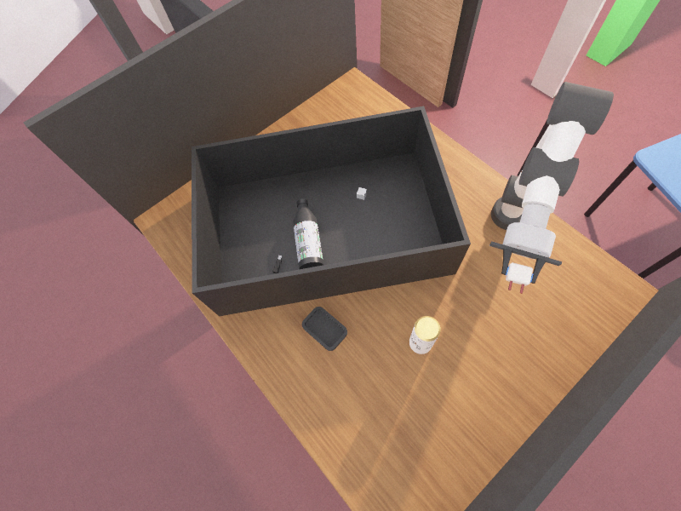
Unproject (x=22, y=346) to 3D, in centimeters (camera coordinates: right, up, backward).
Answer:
(-154.8, -44.1, -197.7)

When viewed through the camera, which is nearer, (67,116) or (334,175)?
(67,116)

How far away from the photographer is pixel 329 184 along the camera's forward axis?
1.154 meters

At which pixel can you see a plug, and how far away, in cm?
[518,275], 67.4 cm

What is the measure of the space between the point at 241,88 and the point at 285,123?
7.81 inches

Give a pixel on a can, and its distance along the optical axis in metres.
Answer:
(424, 335), 0.823 metres

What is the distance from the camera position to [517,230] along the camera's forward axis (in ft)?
2.213

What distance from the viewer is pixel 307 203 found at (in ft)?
3.580

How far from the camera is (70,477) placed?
1.713 metres

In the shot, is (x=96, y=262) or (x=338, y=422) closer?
(x=338, y=422)

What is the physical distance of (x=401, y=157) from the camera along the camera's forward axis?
3.860 ft

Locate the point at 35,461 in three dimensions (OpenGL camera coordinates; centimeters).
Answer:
(-131.5, -88.6, -175.0)

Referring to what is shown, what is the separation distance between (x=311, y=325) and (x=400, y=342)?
0.217 m

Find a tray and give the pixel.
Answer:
(324,328)

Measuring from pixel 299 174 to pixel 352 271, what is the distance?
419mm

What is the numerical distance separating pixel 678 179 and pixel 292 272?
1.638 meters

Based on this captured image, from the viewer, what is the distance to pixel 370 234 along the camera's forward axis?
107.6cm

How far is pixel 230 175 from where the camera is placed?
44.73 inches

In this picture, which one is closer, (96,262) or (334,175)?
(334,175)

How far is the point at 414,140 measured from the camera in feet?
3.707

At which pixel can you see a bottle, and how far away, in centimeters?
(306, 237), 101.5 centimeters
